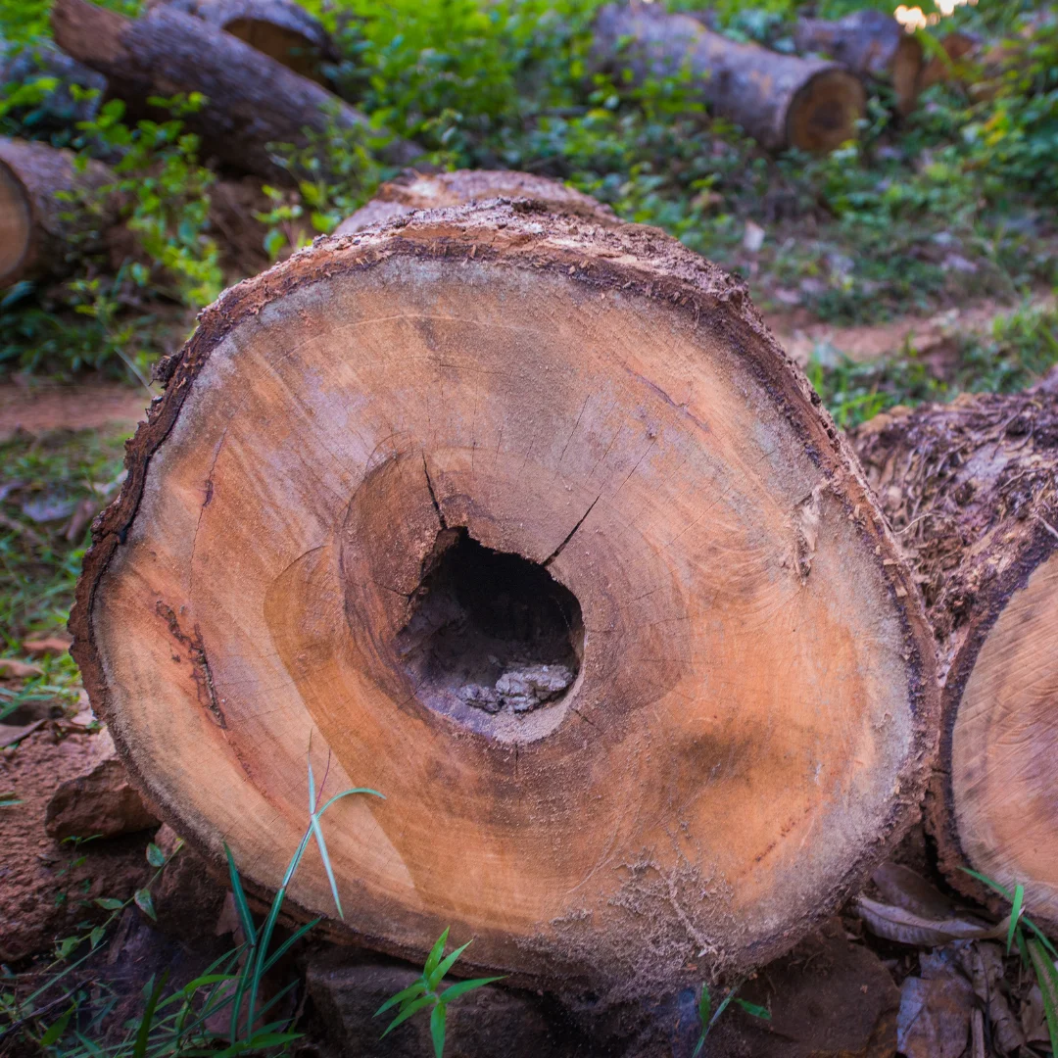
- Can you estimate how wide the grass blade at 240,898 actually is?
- approx. 0.8 centimetres
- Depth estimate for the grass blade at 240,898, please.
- approx. 81.7 centimetres
